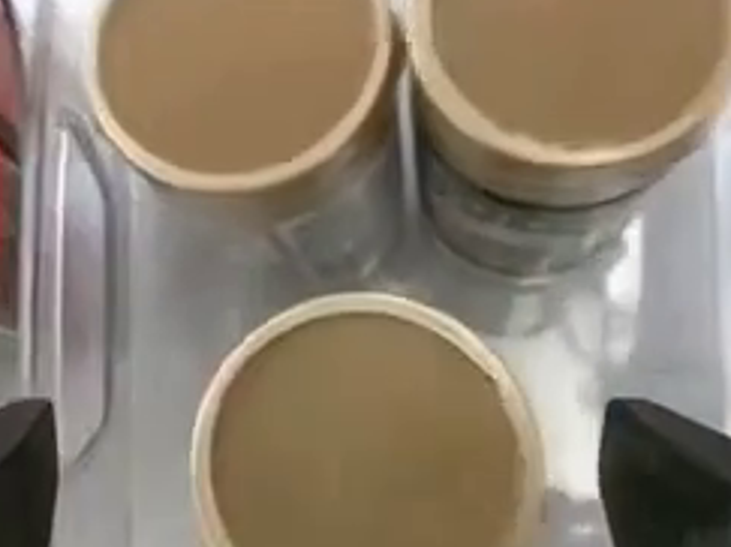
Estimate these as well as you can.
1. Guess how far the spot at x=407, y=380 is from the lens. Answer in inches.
6.5 in
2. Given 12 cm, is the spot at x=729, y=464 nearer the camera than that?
yep
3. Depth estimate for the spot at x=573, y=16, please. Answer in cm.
17.6 cm
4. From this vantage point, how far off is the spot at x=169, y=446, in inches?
11.0 in
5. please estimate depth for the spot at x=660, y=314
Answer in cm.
27.9 cm
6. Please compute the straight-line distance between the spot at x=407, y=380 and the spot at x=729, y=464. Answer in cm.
7.9 cm
